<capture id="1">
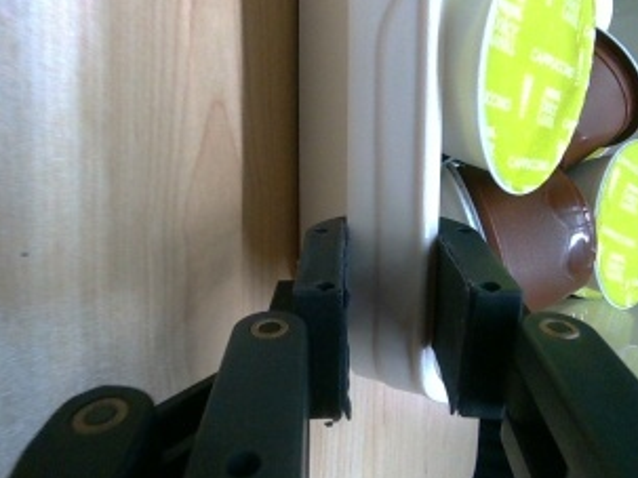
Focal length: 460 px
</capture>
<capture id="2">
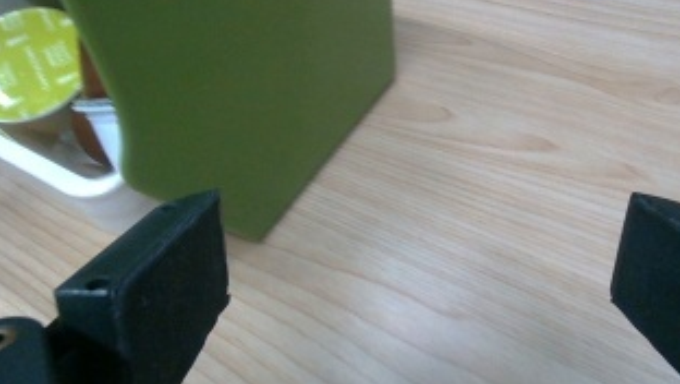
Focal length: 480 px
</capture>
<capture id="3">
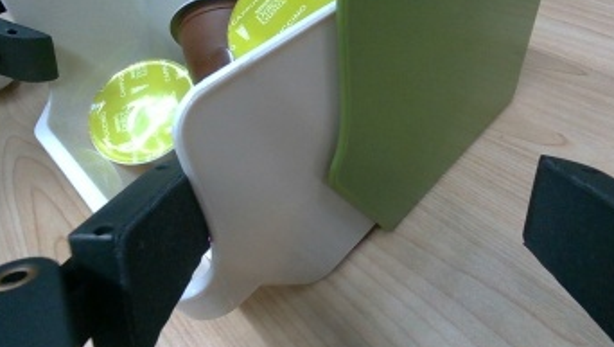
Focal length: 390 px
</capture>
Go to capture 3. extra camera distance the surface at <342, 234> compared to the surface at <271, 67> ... 82 mm
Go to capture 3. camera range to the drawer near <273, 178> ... 95 mm
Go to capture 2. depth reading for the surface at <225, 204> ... 161 mm
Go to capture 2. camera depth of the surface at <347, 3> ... 187 mm
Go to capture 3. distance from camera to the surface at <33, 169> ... 252 mm
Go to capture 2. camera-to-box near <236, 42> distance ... 143 mm
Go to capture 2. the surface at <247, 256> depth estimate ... 187 mm
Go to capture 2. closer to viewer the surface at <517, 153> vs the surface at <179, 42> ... the surface at <179, 42>
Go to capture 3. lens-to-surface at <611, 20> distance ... 257 mm
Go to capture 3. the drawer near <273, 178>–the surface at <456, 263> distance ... 107 mm
